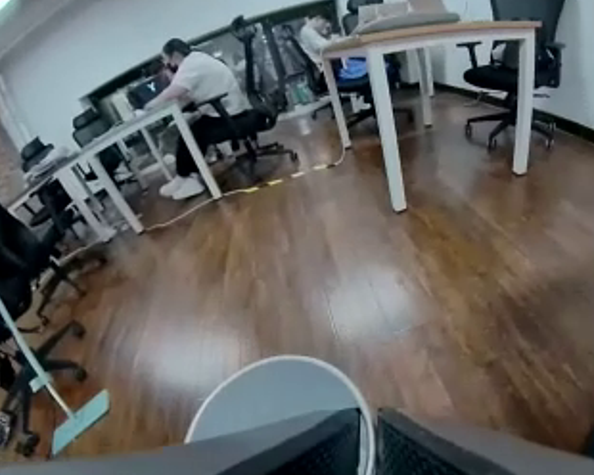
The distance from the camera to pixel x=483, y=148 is 4.6 ft.
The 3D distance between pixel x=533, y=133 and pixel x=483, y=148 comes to 1.5 ft.
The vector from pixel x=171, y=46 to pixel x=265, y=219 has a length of 4.3 ft.
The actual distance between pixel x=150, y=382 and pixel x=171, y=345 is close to 0.5 ft.
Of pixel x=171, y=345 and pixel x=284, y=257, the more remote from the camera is pixel x=284, y=257.
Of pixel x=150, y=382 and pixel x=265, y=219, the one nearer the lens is pixel x=150, y=382.
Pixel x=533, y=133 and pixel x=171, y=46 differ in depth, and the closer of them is pixel x=533, y=133.
